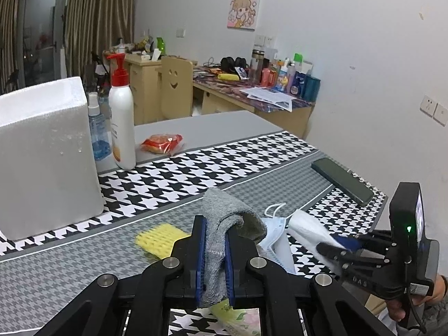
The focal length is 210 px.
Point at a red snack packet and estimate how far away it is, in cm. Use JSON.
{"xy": [162, 142], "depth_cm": 41.8}
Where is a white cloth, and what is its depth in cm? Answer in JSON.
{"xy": [307, 227], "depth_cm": 27.2}
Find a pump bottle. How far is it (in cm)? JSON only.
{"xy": [122, 125], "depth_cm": 31.8}
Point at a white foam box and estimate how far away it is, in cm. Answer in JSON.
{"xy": [31, 156], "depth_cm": 16.6}
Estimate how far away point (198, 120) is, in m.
0.598
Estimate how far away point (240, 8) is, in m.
1.318
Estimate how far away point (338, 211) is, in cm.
34.3
